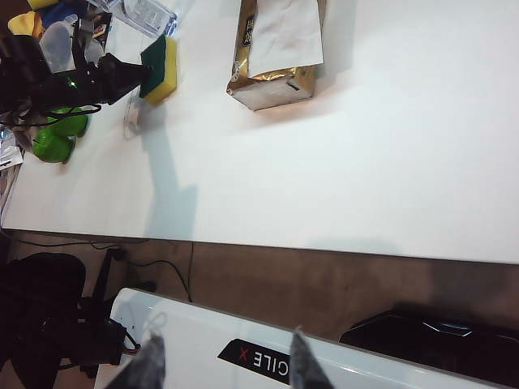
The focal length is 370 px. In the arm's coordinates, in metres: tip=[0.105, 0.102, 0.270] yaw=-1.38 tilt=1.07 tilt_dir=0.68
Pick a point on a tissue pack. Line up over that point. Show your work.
Tissue pack: pixel (278, 87)
Spot straight below the gripper: (478, 333)
Offset right in the picture ~ -0.154 m
Offset up in the picture ~ 0.258 m
Picture right, in the arm's axes = (cos(yaw), sin(yaw)) = (cos(-1.38), sin(-1.38)) = (0.190, -0.982)
Picture up, in the arm's axes = (-sin(yaw), cos(yaw)) = (0.982, 0.190)
Move = offset right * picture right + offset up * picture up = -0.154 * (0.190, -0.982) + 0.258 * (0.982, 0.190) = (0.224, 0.200) m
New position = tip + move = (0.105, 0.102) + (0.224, 0.200) = (0.329, 0.302) m
Length of the move = sqrt(0.224**2 + 0.200**2) = 0.300 m
Lined up to begin with (within 0.02 m)? 0.300 >= 0.02, so no
